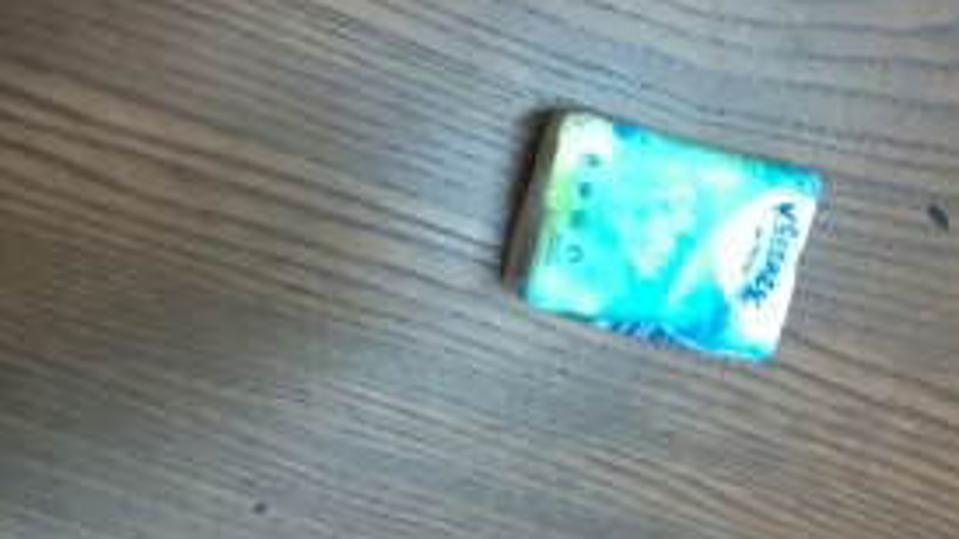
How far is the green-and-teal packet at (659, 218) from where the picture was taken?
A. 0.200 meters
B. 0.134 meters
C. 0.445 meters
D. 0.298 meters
D.
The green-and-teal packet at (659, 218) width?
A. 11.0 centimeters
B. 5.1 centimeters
B.
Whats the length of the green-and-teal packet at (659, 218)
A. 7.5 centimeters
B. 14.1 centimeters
A.
